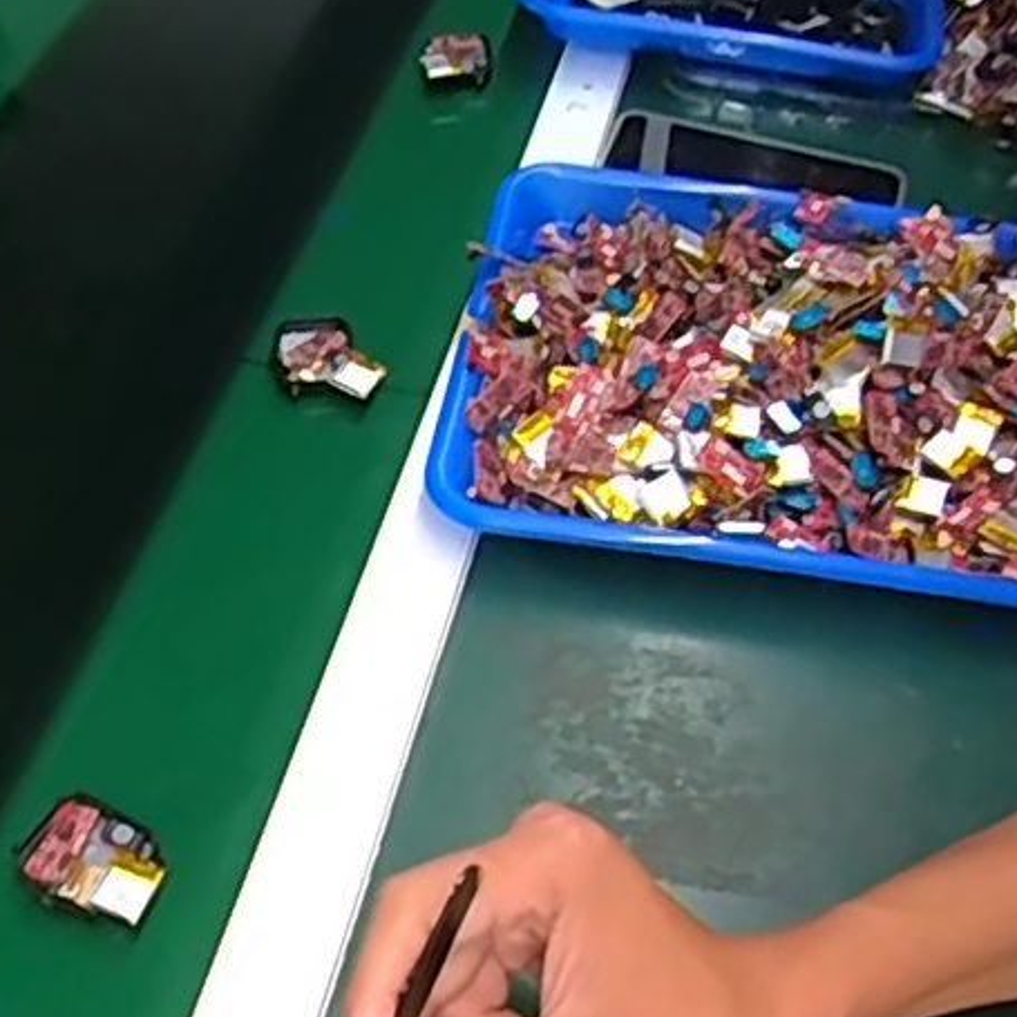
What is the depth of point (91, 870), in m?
0.435
